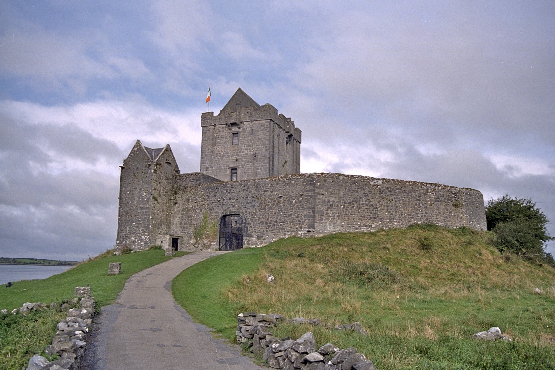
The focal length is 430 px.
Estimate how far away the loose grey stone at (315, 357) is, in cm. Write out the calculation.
Edges: (303, 359), (323, 357)
True size ≈ 40.0 cm
Apparent size = √((323 - 303)² + (359 - 357)²) = 20 px
Distance = focal length × true size / apparent size = 430 × 40.0 / 20 = 860.0 cm
